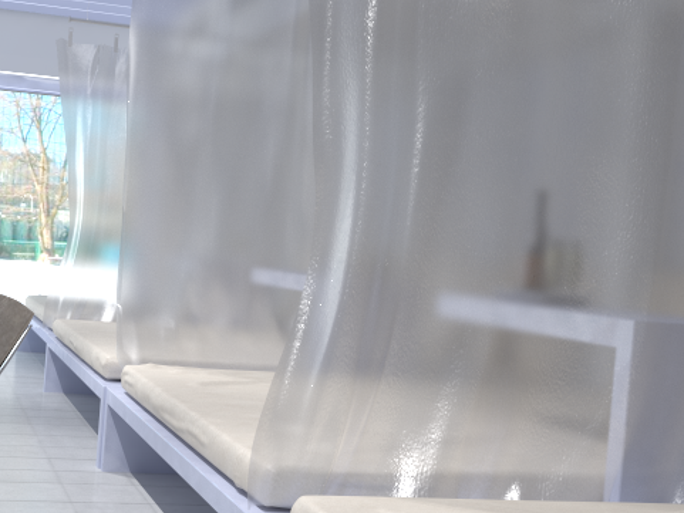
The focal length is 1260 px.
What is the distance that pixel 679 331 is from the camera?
2711 millimetres

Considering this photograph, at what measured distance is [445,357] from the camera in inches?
99.3

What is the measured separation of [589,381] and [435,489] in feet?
1.35

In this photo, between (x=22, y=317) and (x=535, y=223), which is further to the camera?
(x=535, y=223)

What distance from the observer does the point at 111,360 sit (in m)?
4.64

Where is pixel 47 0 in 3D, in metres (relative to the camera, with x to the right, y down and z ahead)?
(-2.10, -1.82, 8.92)

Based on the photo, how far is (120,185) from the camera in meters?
6.71

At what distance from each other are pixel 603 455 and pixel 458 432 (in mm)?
330

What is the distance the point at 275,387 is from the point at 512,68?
0.79m

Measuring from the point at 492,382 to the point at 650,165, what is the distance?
0.55 metres

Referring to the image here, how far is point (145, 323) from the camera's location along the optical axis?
453 centimetres

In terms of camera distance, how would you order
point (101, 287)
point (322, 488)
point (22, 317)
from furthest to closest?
point (101, 287)
point (322, 488)
point (22, 317)

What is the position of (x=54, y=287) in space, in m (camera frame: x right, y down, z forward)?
(-1.53, 0.17, 6.66)

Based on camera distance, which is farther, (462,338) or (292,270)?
(292,270)

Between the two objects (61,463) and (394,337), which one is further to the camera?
(61,463)

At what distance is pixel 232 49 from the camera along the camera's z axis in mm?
4639

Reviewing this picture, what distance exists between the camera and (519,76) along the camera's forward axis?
8.34 feet

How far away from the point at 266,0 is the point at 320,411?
2.59m

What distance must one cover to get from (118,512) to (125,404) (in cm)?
40

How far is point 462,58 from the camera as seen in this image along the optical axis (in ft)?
8.28

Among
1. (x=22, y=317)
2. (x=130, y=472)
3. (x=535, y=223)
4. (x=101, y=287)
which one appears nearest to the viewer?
(x=22, y=317)

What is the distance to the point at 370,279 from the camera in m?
2.44

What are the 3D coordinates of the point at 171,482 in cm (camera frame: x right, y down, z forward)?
(-60, 79, 437)
